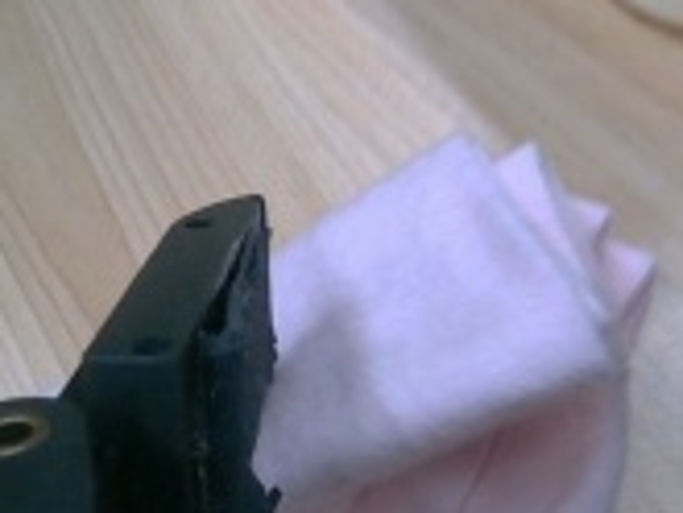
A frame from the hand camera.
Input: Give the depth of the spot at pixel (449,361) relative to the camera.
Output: 10.8 cm
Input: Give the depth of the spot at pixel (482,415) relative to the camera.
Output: 10.6 cm
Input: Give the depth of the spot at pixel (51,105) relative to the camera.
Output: 17.9 cm
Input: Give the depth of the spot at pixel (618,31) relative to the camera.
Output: 17.0 cm
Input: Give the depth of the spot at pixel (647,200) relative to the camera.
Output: 15.2 cm
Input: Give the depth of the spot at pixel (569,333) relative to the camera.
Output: 9.4 cm
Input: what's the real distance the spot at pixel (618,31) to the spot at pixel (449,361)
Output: 9.4 cm
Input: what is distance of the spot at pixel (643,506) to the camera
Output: 12.9 cm
